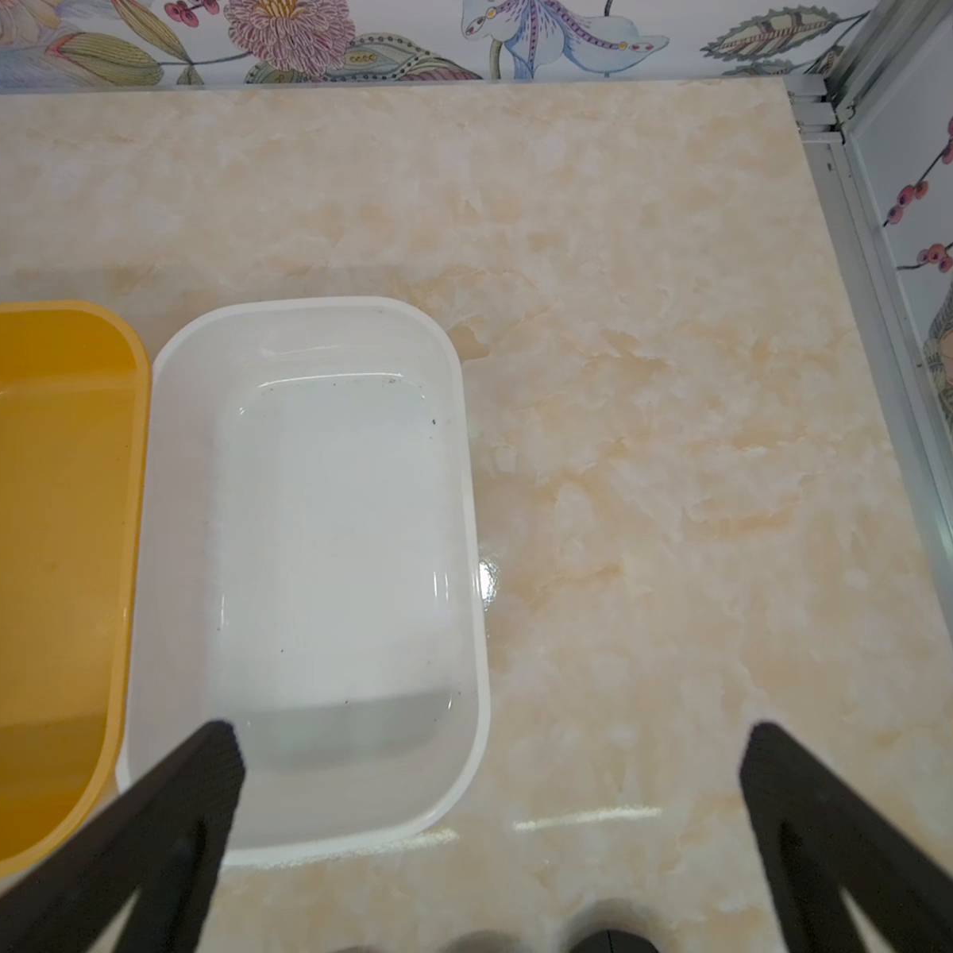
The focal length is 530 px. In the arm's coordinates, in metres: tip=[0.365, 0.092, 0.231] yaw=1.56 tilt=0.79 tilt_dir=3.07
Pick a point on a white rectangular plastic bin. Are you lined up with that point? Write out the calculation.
White rectangular plastic bin: at (310, 600)
Going straight down, the gripper lands at: (474, 692)
Error right in the image ≈ -0.094 m
Error up in the image ≈ 0.042 m
Image right, in the arm's axes = (cos(yaw), sin(yaw)) = (cos(1.56), sin(1.56)) = (0.011, 1.000)
Image up, in the arm's axes = (-sin(yaw), cos(yaw)) = (-1.000, 0.011)
Move = error right × image right + error up × image up = -0.094 × (0.011, 1.000) + 0.042 × (-1.000, 0.011) = (-0.043, -0.094) m
New position = tip + move = (0.365, 0.092) + (-0.043, -0.094) = (0.322, -0.002) m
Distance to move = √((-0.043)² + (-0.094)²) = 0.103 m
Lined up (within 0.02 m)? 0.103 ≥ 0.02, so no
